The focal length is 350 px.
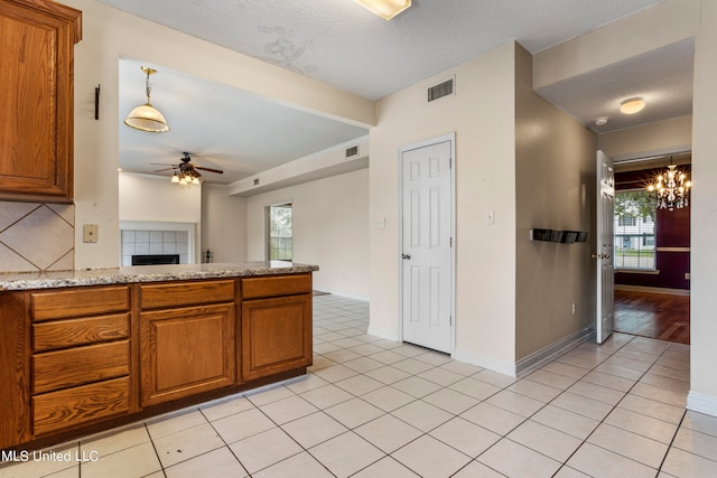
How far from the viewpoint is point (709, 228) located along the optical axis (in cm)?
222

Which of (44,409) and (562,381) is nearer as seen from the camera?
(44,409)

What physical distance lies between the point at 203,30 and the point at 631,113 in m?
4.11

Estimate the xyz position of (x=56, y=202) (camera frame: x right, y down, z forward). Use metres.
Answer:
(-1.77, -0.22, 2.06)

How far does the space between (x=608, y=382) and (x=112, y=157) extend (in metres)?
3.95

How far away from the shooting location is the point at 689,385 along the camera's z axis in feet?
8.45

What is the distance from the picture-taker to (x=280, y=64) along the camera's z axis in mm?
3129

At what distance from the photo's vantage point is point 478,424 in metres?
2.07

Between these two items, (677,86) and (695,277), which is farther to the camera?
(677,86)

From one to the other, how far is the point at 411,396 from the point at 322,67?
2852 millimetres

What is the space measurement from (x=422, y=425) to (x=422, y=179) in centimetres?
227

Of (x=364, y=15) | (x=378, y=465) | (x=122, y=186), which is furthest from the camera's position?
(x=122, y=186)

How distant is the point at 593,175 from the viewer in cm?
419

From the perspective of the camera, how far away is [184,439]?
1913 millimetres

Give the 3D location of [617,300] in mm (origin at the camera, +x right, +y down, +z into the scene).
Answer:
(4673, 1110, 6348)

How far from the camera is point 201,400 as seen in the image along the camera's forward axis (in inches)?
90.1

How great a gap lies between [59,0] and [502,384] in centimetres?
394

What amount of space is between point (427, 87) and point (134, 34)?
247 centimetres

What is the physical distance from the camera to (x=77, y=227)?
7.29 feet

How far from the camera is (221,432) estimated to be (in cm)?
199

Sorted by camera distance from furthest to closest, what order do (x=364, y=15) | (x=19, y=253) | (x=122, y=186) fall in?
1. (x=122, y=186)
2. (x=364, y=15)
3. (x=19, y=253)

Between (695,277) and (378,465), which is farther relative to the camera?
(695,277)

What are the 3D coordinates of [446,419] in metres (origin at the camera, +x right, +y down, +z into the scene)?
(0.53, 1.09, 2.14)
